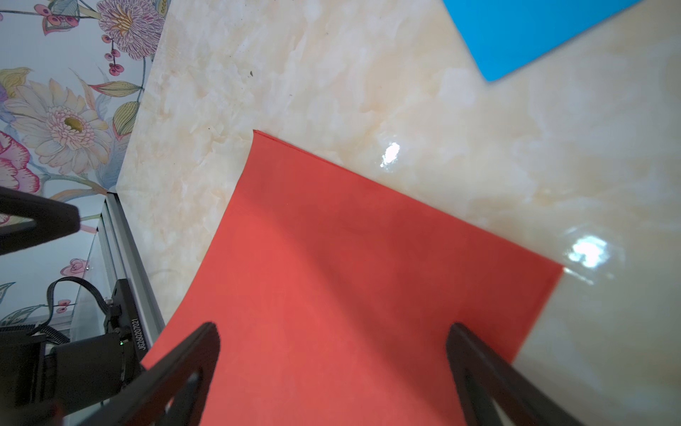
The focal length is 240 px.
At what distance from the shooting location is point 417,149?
0.376ft

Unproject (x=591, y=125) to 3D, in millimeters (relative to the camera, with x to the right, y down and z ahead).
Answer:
(88, -26, 81)

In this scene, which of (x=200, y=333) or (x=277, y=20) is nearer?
(x=200, y=333)

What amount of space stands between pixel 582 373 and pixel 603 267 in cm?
3.2

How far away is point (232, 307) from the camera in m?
0.18

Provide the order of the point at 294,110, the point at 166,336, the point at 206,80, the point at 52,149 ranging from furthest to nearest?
the point at 52,149, the point at 206,80, the point at 166,336, the point at 294,110

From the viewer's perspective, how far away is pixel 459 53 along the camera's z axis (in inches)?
4.29

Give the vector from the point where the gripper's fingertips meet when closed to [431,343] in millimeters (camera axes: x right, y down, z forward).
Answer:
(40, 2, 3)

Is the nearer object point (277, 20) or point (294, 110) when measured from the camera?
point (294, 110)

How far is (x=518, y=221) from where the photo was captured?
89mm

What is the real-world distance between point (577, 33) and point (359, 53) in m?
0.10

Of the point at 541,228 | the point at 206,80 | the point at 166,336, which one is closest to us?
the point at 541,228

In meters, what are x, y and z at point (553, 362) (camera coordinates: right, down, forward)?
(0.073, 0.048, 0.079)

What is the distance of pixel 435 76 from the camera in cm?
11.4

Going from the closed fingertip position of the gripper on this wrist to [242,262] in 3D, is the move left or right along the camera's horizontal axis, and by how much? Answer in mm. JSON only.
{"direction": "left", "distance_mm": 69}

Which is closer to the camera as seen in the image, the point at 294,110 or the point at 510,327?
the point at 510,327

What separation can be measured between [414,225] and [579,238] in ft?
0.18

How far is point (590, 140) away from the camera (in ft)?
0.26

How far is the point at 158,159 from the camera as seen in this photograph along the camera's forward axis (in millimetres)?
315

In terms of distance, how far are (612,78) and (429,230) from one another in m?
0.07

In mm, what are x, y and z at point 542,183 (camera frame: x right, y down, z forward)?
(76, -8, 86)

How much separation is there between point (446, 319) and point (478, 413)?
2.8cm

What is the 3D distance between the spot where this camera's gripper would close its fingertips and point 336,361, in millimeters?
36

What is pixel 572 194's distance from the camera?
8.1cm

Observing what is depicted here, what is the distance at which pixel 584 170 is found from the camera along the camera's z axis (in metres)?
0.08

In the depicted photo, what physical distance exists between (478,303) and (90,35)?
576 millimetres

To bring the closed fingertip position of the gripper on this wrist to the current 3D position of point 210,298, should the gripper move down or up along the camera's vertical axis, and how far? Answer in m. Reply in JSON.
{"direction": "down", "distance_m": 0.021}
